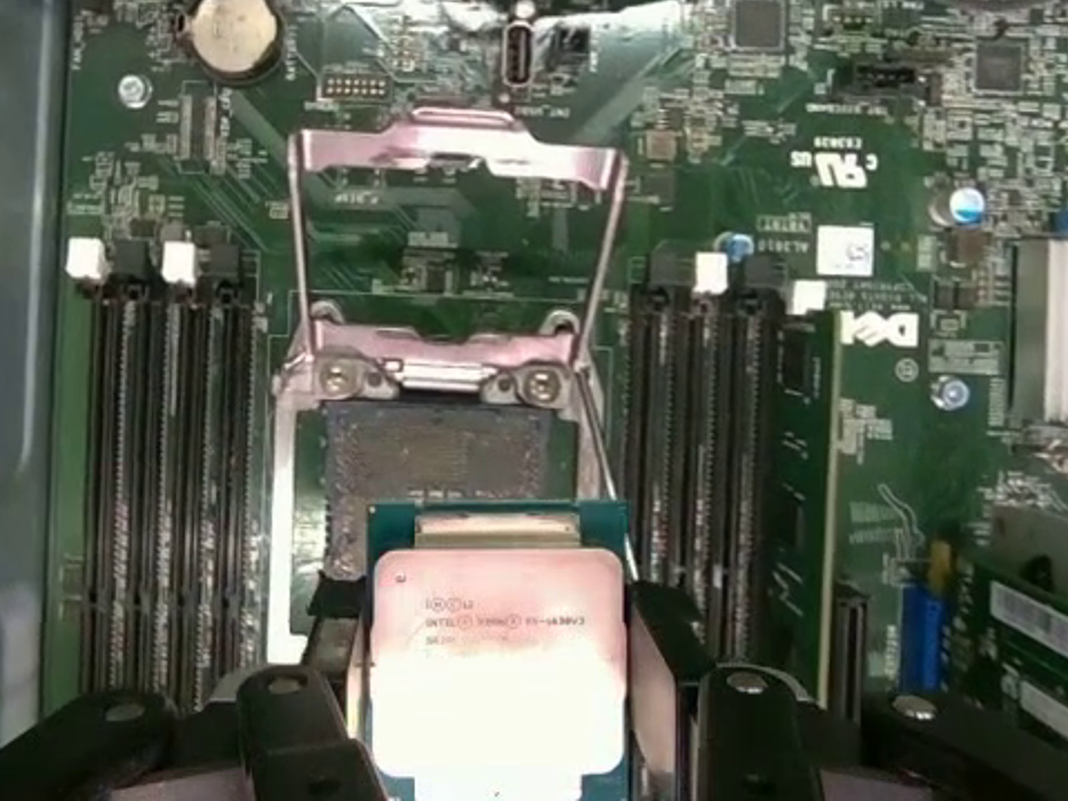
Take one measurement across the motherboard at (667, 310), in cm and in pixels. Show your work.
True size ≈ 22.6 cm
Endpoints: (59, 310), (1017, 310)
Size in pixels = 1017 - 59 = 958 px
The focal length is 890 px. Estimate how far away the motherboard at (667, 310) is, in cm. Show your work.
Distance from the camera = focal length * true size / size in pixels = 890 * 22.6 / 958 = 21.0 cm
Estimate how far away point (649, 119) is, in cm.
20.8
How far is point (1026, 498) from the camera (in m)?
0.208
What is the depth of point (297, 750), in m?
0.092
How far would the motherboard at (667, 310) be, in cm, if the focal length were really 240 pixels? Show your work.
Distance from the camera = focal length * true size / size in pixels = 240 * 22.6 / 958 = 5.7 cm
